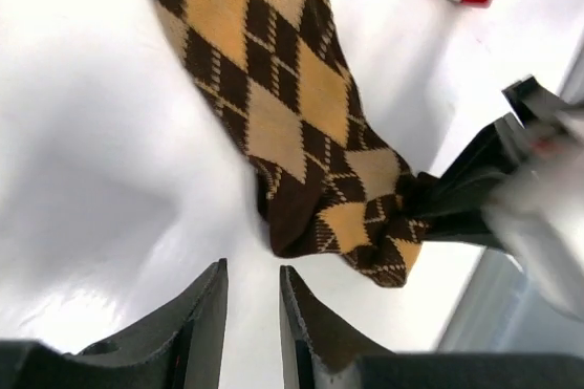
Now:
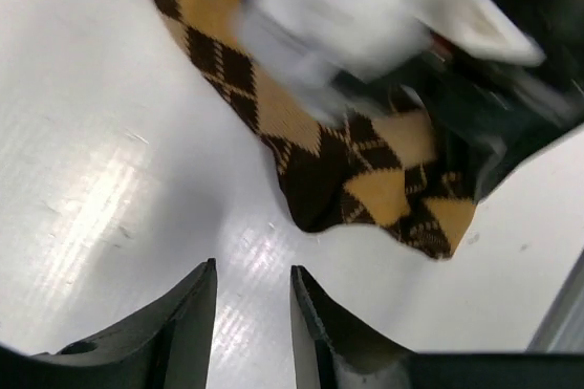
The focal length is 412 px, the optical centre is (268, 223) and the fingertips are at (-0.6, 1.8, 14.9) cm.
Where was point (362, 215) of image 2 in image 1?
[332, 245]
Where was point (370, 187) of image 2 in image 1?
[341, 217]
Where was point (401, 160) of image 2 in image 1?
[367, 193]
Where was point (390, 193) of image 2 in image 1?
[356, 224]
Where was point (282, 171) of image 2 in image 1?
[270, 195]
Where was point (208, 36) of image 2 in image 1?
[207, 41]
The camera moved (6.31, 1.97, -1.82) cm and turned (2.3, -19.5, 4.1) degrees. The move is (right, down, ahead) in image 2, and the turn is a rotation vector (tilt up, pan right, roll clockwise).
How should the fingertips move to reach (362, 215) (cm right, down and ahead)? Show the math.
Same point in image 1: (332, 245)
Lens distortion: small
With the camera's turn undone = (332, 245) rotated by (-2.3, 19.5, -4.1) degrees = (493, 255)
Parallax in x = 493 - 362 = 131 px
Pixels from centre = 493 - 268 = 225 px
Depth = (focal length × move right - pixels from centre × move ahead) / parallax = (412 × 6.31 - 225 × (-1.82)) / 131 = (2599.72 - (-409.5)) / 131 = 3009.22 / 131 = 23.0 cm
Right of the camera = (x - centre x) × depth / focal length = (362 - 268) × 23.0 / 412 = 5.2 cm
Down from the camera = (y - centre y) × depth / focal length = (215 - 223) × 23.0 / 412 = -0.4 cm
Offset = (right, down, depth) - fingertips = (5.2, -0.4, 23.0) - (-0.6, 1.8, 14.9) = (5.8, -2.2, 8.1) cm
Between the fingers? no
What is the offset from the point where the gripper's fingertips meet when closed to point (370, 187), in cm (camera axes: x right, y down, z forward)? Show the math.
Same point in image 1: (341, 217)
Lens distortion: small
With the camera's turn undone = (341, 217) rotated by (-2.3, 19.5, -4.1) degrees = (501, 223)
Parallax in x = 501 - 370 = 131 px
Pixels from centre = 501 - 268 = 233 px
Depth = (focal length × move right - pixels from centre × move ahead) / parallax = (412 × 6.31 - 233 × (-1.82)) / 131 = (2599.72 - (-424.06)) / 131 = 3023.78 / 131 = 23.1 cm
Right of the camera = (x - centre x) × depth / focal length = (370 - 268) × 23.1 / 412 = 5.7 cm
Down from the camera = (y - centre y) × depth / focal length = (187 - 223) × 23.1 / 412 = -2.0 cm
Offset = (right, down, depth) - fingertips = (5.7, -2.0, 23.1) - (-0.6, 1.8, 14.9) = (6.3, -3.8, 8.2) cm
Between the fingers? no
